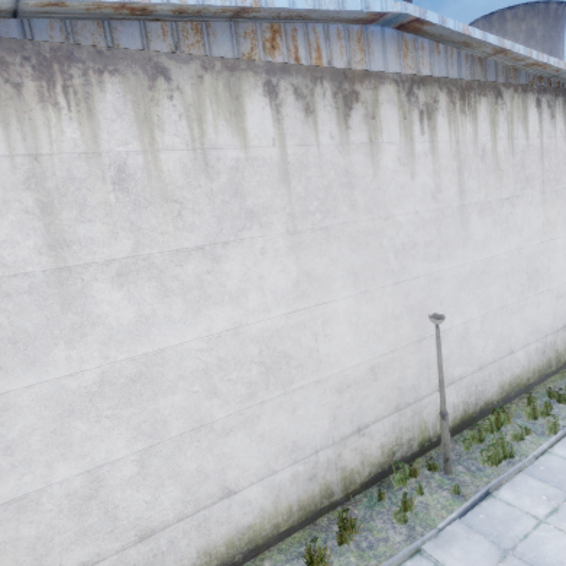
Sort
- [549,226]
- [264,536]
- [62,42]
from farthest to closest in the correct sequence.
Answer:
1. [549,226]
2. [264,536]
3. [62,42]

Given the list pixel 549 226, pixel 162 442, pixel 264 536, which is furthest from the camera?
pixel 549 226

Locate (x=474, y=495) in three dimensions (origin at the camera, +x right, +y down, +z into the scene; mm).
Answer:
(3613, 3999, 8465)

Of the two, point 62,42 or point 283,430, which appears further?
point 283,430

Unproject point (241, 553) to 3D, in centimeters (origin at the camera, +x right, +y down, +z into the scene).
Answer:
(-66, 445, 780)

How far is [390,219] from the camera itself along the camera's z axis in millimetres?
8933

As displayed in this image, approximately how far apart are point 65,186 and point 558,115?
1217 cm

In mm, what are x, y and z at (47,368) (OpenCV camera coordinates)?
(-2911, 1059, 6118)

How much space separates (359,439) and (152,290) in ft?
16.4

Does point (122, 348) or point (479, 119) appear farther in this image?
point (479, 119)

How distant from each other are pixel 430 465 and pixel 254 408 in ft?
13.9

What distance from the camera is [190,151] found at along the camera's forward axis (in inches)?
268

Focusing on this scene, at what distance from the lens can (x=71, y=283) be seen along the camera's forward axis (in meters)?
6.17

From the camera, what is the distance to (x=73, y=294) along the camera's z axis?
6191 mm

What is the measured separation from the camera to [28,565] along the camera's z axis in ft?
20.4

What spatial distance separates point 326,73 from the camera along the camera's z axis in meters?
7.89

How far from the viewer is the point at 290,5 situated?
22.1 feet

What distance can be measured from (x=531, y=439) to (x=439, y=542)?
3.96 meters

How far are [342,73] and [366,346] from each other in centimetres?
504

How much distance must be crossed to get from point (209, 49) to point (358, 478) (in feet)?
26.2

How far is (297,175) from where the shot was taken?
7759mm

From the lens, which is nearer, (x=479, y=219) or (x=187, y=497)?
(x=187, y=497)

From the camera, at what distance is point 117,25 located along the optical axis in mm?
6180
